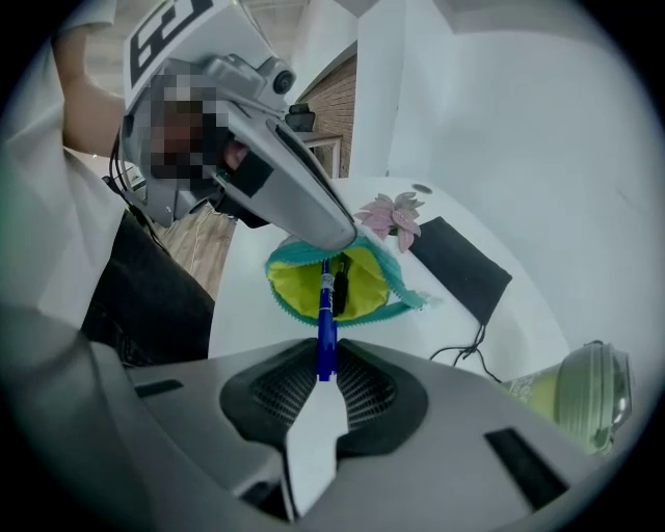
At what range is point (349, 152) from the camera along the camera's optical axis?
1.250 meters

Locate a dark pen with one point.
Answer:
(340, 276)

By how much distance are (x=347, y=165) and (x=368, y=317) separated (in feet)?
5.181

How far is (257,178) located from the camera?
6.1 cm

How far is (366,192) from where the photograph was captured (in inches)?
15.02

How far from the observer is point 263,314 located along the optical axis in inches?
6.98

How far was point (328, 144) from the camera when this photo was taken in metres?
1.467

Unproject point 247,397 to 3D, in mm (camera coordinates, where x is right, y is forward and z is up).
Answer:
(-29, 40, -46)

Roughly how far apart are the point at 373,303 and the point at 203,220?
226.6 cm

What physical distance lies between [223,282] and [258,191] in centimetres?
19.7

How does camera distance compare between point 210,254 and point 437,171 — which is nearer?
point 437,171

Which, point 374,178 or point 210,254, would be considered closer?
point 374,178

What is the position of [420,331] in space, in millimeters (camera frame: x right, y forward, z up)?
(105, 163, -83)

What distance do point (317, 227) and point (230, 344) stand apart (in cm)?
17.2

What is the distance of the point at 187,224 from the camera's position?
156.4cm

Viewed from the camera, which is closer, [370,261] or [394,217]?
[370,261]

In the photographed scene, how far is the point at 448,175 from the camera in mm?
434

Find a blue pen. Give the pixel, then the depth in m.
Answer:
[327,324], 0.116 m

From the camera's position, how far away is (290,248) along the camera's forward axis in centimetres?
10.9
